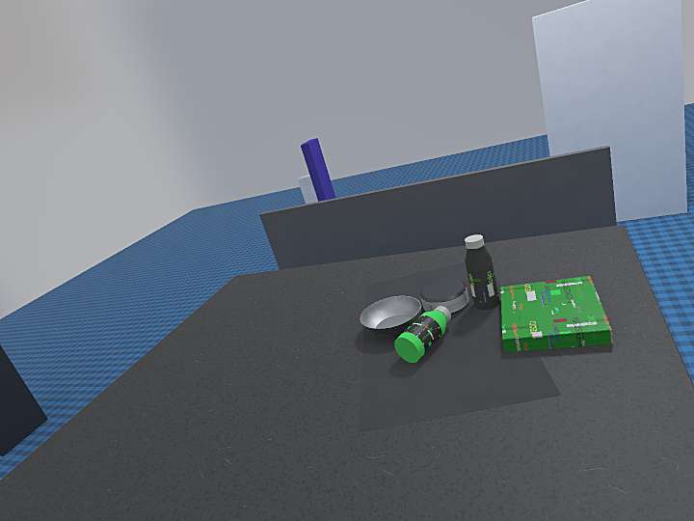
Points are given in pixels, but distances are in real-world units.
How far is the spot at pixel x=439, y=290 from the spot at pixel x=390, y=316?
10.3 centimetres

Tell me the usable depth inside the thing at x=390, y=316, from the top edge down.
2.9 centimetres

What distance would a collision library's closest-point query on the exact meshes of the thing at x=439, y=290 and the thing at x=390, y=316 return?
1.0 centimetres

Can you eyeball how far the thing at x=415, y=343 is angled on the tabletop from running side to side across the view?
48°

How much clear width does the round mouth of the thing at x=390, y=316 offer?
11.0 centimetres

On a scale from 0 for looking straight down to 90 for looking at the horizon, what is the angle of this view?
69°

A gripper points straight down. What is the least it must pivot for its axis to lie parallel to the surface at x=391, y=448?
90°

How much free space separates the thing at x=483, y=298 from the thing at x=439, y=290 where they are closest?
0.9 centimetres

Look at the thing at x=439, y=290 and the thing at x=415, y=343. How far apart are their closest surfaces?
2.3 centimetres

